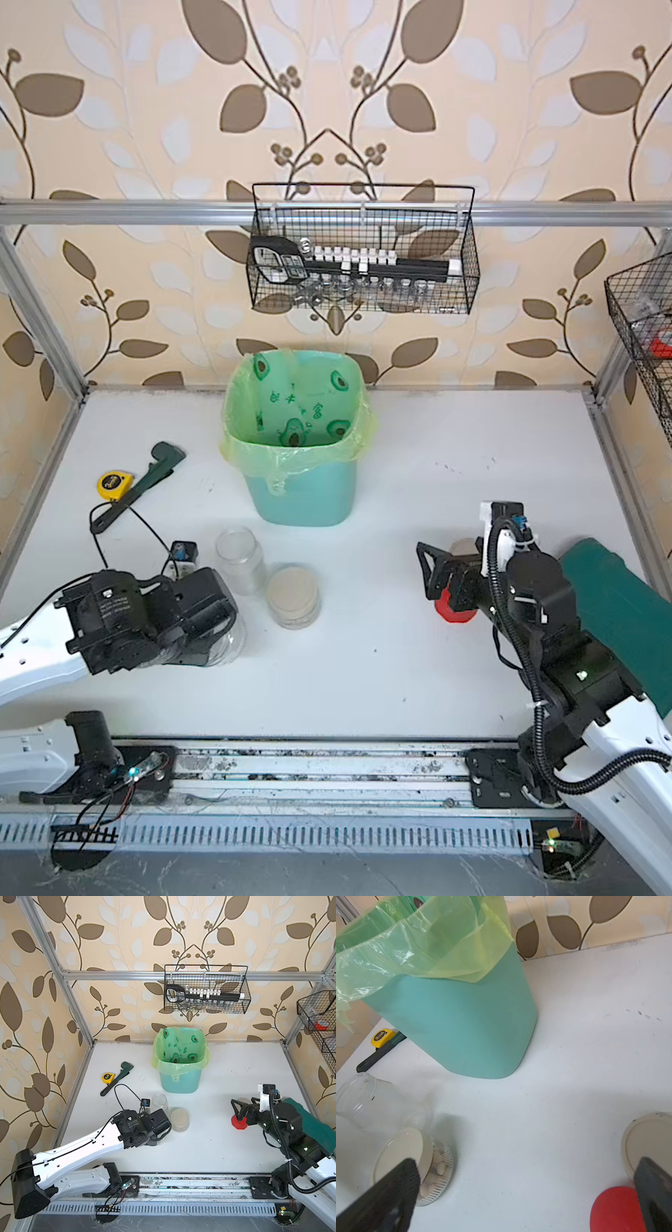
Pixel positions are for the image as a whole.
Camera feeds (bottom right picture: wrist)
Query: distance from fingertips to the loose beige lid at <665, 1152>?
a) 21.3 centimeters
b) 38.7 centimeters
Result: a
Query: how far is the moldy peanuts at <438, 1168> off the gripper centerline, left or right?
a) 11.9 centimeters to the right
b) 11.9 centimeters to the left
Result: b
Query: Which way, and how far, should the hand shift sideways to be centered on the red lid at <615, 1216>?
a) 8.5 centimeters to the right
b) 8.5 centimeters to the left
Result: a
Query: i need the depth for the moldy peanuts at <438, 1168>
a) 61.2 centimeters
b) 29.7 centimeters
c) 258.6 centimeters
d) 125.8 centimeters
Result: b
